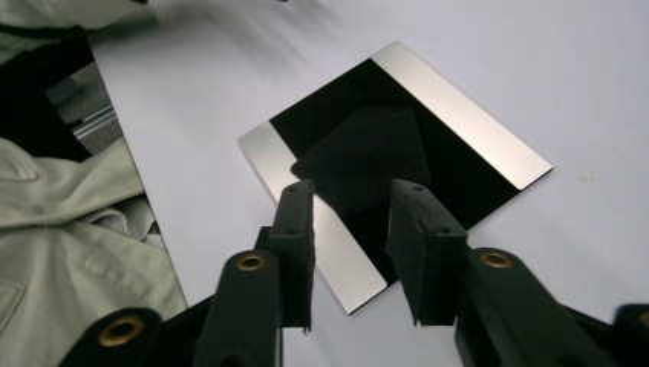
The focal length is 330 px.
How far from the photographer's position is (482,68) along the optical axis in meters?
0.261

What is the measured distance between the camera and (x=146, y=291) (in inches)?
10.19

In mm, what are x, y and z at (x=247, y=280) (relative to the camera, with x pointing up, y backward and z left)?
(-19, -63, 15)

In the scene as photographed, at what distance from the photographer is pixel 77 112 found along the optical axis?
1154 millimetres

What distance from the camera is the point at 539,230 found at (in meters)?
0.203

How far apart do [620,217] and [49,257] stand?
37.4cm

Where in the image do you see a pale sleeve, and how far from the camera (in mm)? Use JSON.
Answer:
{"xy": [69, 253], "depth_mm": 244}

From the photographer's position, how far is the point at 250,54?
0.313 m

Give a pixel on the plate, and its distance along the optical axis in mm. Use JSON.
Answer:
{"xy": [459, 115], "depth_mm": 245}

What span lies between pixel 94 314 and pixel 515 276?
0.270 m

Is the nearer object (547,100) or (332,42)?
(547,100)

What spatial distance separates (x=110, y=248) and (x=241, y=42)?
8.59 inches

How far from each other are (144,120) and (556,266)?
13.15 inches

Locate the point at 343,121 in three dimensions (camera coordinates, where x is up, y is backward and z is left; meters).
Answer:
(0.048, -0.259, -0.015)

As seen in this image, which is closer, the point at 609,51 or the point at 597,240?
the point at 597,240

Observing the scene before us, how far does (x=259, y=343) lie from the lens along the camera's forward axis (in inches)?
1.94

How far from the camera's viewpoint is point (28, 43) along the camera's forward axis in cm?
32.8

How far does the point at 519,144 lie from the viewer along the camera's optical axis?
0.747 ft

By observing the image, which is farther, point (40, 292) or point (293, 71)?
point (293, 71)
